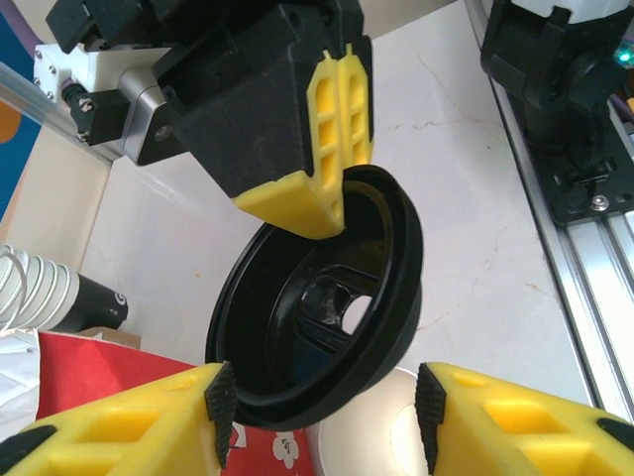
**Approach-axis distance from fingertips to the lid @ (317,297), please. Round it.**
~6 cm

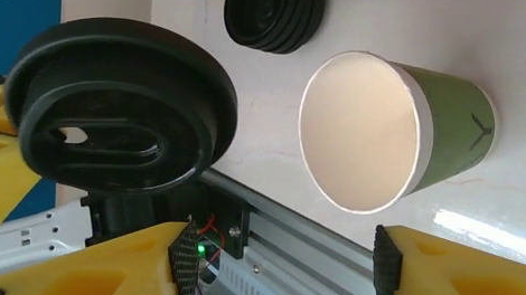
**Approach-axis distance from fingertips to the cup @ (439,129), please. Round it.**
~12 cm

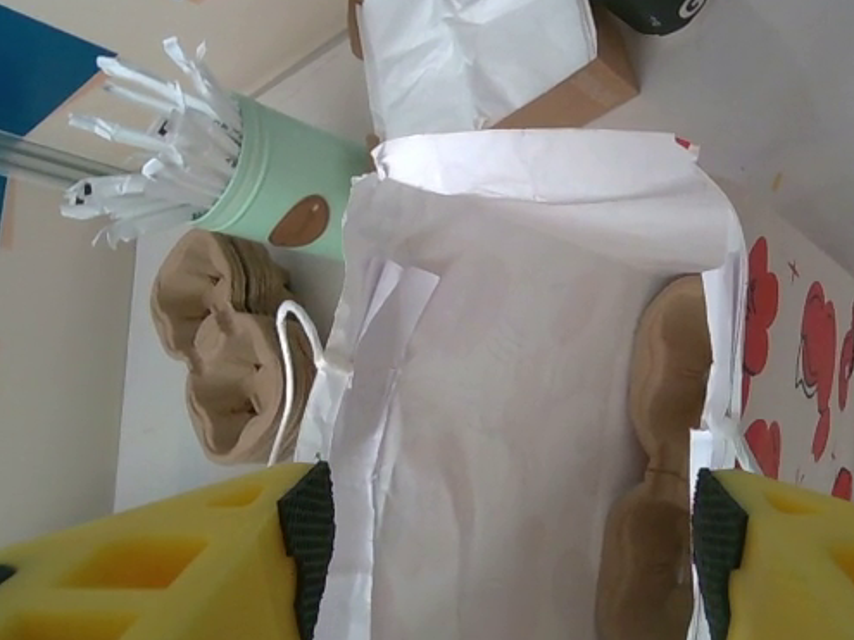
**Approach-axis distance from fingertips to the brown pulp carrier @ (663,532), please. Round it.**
~18 cm

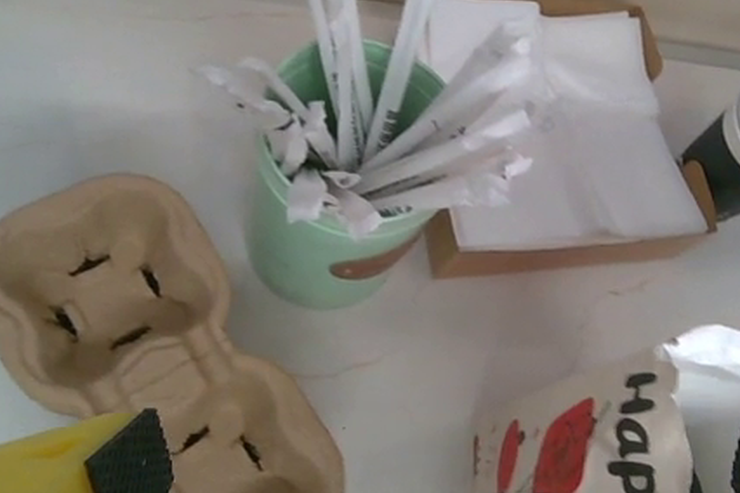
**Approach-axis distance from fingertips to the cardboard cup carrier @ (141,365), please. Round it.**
~18 cm

